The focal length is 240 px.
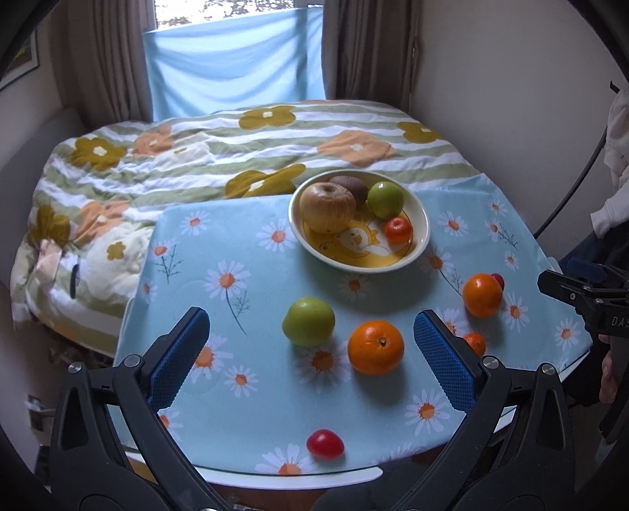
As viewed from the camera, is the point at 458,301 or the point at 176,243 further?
the point at 176,243

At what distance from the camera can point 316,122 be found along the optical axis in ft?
3.175

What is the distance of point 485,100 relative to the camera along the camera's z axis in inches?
28.56

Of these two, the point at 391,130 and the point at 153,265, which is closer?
the point at 153,265

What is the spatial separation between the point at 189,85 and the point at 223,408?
1.616 metres

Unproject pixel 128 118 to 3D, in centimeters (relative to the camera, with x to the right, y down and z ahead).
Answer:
(-113.5, -74.8, 102.5)

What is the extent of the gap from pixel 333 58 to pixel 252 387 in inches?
59.89

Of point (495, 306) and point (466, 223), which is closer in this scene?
point (495, 306)

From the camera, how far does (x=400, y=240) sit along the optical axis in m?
0.306

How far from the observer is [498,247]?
0.328m

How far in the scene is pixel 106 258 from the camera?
0.489 meters

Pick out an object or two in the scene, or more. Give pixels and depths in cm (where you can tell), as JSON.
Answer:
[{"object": "table", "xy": [244, 275], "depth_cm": 29.9}, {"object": "kiwi", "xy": [349, 188]}, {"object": "small tangerine", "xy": [397, 230], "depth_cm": 30.5}, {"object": "green apple", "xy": [385, 199], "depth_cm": 32.3}, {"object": "flowered quilt", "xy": [196, 157], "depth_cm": 81.7}, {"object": "wrinkled apple", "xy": [327, 208], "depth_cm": 28.7}]

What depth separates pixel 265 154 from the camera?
0.816 m

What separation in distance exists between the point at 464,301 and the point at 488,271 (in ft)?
0.318

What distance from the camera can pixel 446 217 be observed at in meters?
0.371

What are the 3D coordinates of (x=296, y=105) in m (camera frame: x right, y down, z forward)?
(-0.083, -0.660, 1.064)

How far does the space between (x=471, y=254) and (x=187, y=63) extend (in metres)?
1.634

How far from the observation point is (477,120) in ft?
2.688
